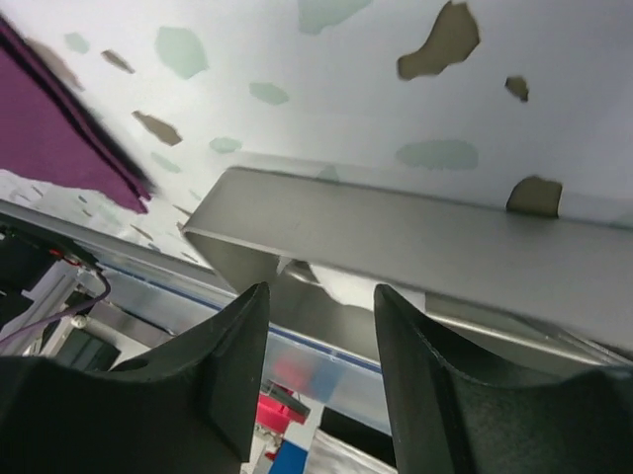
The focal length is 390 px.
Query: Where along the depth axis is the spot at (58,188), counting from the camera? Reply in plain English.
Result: Close to 0.281 m.
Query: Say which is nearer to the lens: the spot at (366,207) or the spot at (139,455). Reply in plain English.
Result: The spot at (139,455) is nearer.
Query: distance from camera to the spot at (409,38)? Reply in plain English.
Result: About 0.075 m.
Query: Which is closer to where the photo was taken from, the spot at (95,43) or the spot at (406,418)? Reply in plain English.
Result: The spot at (406,418), by the look of it.
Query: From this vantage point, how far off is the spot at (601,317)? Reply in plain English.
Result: 0.083 m.
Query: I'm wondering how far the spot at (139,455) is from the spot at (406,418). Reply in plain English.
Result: My estimate is 0.059 m.
